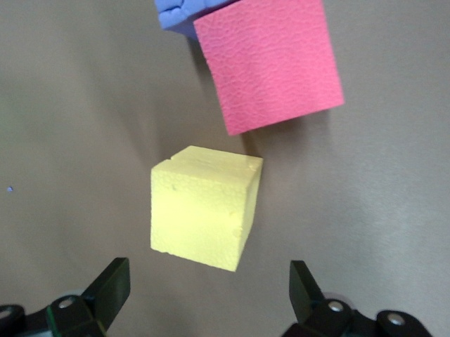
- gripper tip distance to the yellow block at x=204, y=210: 3.9 cm
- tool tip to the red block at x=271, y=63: 12.3 cm
